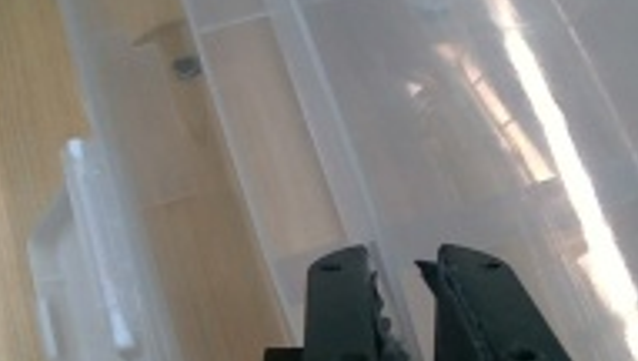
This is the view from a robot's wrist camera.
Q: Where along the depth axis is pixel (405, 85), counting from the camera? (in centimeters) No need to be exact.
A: 26 cm
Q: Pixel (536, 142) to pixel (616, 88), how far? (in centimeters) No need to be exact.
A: 4 cm
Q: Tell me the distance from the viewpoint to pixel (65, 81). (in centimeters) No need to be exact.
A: 33 cm
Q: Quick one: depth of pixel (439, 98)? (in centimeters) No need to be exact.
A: 26 cm
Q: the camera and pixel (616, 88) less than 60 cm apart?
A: Yes
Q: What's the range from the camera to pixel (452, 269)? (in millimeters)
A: 100 mm
